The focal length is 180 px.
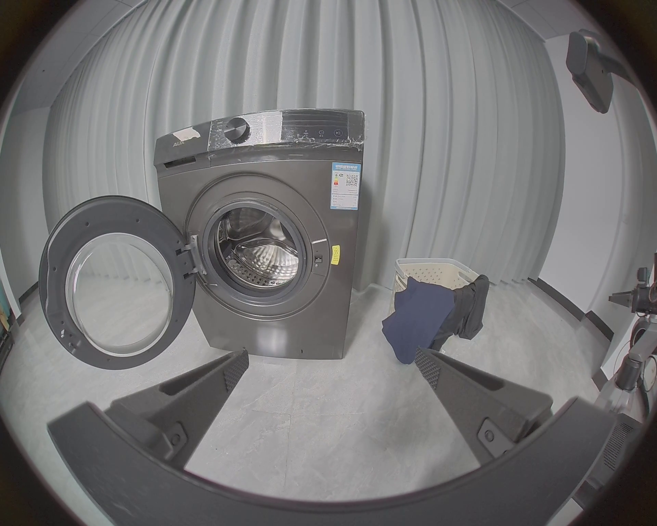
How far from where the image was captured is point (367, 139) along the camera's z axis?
783 mm

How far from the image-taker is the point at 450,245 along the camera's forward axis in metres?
1.033

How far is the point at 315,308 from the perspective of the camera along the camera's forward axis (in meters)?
0.547

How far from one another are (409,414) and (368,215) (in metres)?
0.906

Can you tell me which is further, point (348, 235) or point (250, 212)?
point (250, 212)

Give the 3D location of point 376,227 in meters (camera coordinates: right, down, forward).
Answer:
(0.281, -0.206, 0.997)

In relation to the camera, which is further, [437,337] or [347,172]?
[437,337]

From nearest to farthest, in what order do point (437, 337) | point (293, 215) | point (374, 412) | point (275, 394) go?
point (293, 215)
point (374, 412)
point (275, 394)
point (437, 337)

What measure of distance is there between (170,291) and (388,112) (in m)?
1.215

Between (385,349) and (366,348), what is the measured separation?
8.9 cm

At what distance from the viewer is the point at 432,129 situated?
0.765 m

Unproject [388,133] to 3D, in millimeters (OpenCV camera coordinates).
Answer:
(325, -698, 799)

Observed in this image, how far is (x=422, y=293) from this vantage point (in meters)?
0.566

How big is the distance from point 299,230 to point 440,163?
922 mm

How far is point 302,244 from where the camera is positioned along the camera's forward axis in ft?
1.518

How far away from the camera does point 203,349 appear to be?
66.5cm

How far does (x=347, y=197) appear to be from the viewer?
1.336ft

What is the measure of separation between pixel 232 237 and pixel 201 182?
409mm

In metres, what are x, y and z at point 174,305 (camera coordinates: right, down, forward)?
(-0.452, 0.126, 0.414)

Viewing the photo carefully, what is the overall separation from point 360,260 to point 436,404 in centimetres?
81.5

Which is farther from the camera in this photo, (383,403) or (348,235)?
(383,403)

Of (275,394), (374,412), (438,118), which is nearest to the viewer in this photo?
(374,412)

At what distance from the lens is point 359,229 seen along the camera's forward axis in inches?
39.09
